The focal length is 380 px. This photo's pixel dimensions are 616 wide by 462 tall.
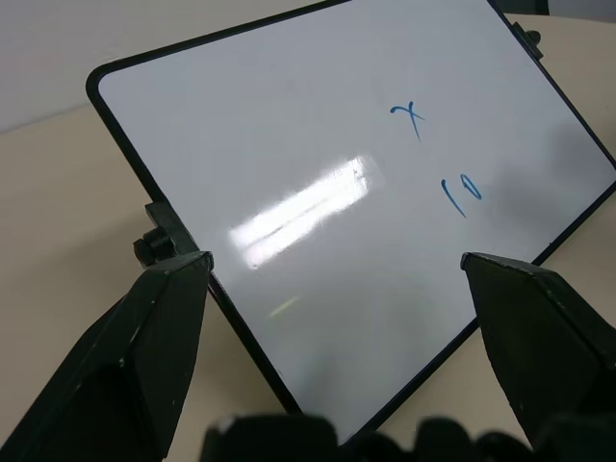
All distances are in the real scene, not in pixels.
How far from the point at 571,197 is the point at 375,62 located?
0.509 ft

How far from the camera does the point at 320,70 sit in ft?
0.708

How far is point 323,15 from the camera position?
22.9cm

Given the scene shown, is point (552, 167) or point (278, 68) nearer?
point (278, 68)

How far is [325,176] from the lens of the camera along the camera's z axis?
19.6cm

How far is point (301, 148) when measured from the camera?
0.197 meters

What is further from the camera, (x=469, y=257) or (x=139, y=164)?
(x=139, y=164)

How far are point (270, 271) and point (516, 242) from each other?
147 millimetres

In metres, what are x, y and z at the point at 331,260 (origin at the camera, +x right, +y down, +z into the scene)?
(0.012, 0.013, 0.184)

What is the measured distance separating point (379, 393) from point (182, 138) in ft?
0.489

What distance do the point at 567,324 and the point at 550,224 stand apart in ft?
0.655

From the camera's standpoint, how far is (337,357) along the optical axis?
17.1 cm

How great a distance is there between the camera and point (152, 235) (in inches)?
6.36

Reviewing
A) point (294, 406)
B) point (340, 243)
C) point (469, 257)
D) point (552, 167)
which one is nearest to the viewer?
point (469, 257)

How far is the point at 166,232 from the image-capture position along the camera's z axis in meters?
0.163

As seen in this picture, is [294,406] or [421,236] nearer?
[294,406]

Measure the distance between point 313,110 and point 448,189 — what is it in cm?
8.8

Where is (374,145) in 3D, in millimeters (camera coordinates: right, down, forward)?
(37, -48, 211)

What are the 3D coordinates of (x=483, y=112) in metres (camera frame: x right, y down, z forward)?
(0.114, -0.078, 0.245)

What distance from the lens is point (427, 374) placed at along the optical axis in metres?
0.180

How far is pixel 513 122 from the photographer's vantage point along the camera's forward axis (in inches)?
9.89

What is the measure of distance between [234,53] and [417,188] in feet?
0.403

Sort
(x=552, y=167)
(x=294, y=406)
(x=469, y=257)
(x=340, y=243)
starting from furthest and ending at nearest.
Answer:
1. (x=552, y=167)
2. (x=340, y=243)
3. (x=294, y=406)
4. (x=469, y=257)
